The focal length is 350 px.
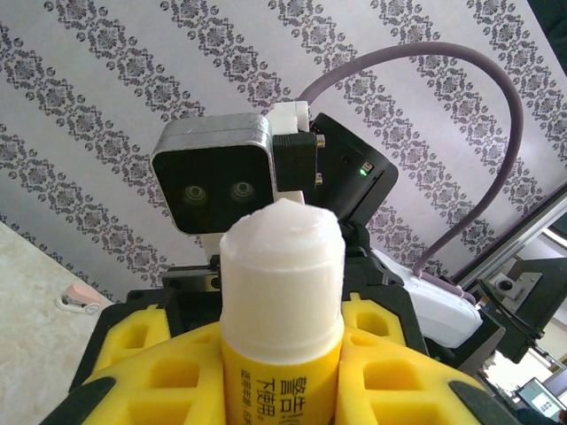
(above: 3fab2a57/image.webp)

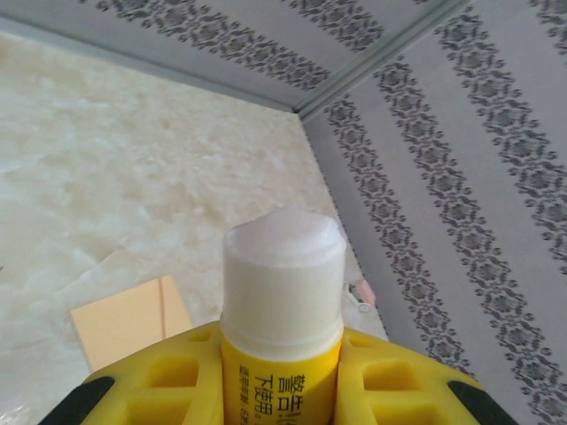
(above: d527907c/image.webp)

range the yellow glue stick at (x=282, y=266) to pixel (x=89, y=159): 38.4 cm
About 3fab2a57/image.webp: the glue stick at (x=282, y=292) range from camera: 6.1 cm
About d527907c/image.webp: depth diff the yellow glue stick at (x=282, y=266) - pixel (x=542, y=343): -52.2 cm
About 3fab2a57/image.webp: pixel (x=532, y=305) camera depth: 67.8 cm
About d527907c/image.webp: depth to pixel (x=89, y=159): 37.7 cm
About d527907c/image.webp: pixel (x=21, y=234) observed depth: 30.2 cm
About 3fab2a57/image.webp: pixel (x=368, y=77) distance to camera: 64.4 cm
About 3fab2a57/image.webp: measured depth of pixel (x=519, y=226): 76.5 cm
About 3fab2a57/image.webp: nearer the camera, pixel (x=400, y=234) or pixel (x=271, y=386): pixel (x=271, y=386)
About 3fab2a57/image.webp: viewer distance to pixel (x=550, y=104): 70.0 cm
